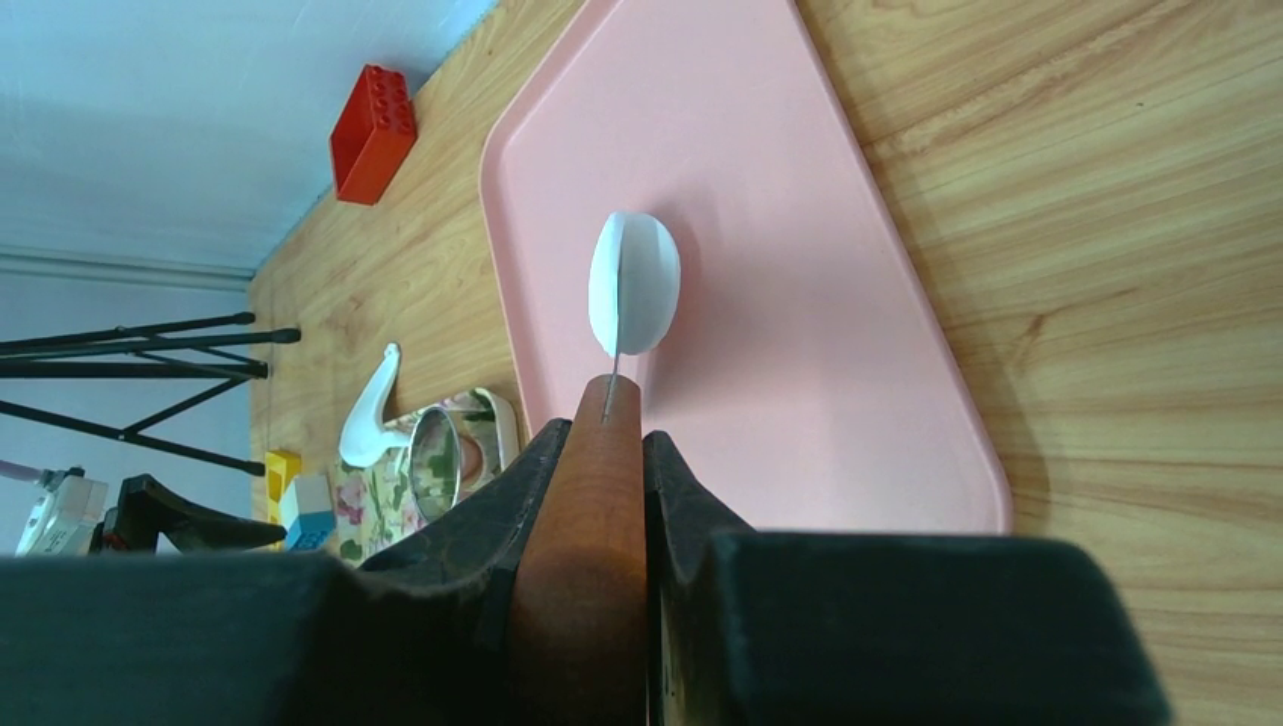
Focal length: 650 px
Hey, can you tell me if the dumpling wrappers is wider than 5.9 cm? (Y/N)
N
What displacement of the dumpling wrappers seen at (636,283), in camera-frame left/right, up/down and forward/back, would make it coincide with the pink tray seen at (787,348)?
right 5.7 cm, down 2.7 cm, back 2.2 cm
